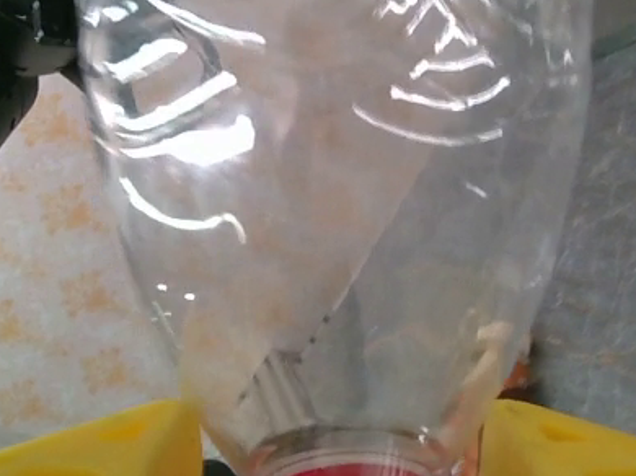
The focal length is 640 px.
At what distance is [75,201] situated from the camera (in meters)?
0.644

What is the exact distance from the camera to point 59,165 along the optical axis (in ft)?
2.056

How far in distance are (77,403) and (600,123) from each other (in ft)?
1.966

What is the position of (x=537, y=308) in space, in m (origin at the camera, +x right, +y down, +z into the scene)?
(0.145, 0.046, 0.420)

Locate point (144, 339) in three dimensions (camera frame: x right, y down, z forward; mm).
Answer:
(-192, 112, 722)

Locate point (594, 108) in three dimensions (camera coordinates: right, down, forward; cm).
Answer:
(21.0, -9.8, 47.0)

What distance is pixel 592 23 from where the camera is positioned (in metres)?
0.455

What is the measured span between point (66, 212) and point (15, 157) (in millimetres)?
72

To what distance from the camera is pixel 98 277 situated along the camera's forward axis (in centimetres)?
68.0

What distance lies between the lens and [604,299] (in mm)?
382

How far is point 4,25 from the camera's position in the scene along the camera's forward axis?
181 millimetres

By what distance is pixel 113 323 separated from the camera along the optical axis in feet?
2.307

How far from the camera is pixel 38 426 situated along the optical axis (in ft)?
2.333

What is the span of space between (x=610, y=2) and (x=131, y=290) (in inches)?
21.11

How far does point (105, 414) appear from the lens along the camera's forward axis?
2.406 ft
